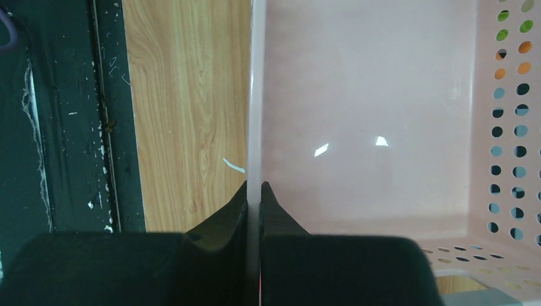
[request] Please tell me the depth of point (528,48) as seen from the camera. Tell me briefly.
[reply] Looks like 19.9 centimeters.
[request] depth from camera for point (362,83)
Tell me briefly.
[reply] Approximately 21.2 centimeters.
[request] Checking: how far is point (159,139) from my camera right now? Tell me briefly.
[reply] Close to 31.6 centimeters.
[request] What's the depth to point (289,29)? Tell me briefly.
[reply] 19.9 centimeters.
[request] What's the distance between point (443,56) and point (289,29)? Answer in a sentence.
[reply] That's roughly 13.0 centimeters.
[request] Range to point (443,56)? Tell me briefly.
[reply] 22.2 centimeters or so.
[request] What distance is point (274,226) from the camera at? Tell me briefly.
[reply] Estimated at 8.6 centimeters.
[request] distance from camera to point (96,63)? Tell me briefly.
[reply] Somewhere near 30.6 centimeters.
